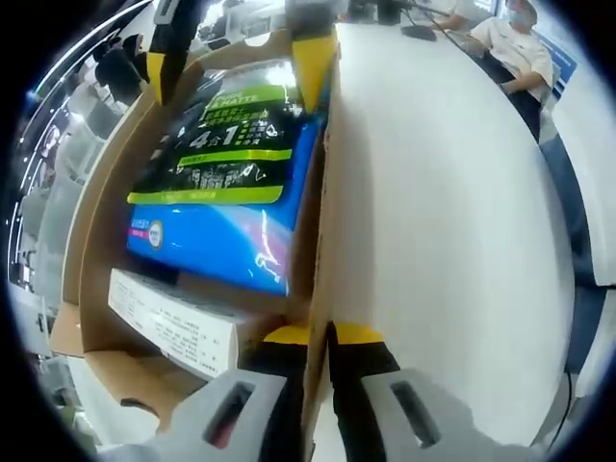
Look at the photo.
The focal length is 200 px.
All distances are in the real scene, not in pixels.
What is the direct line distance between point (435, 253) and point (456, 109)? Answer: 18.4 centimeters
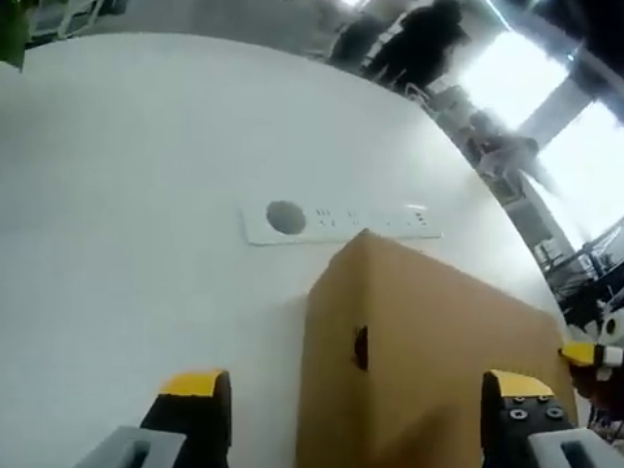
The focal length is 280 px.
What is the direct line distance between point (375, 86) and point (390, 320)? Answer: 83.8 centimeters
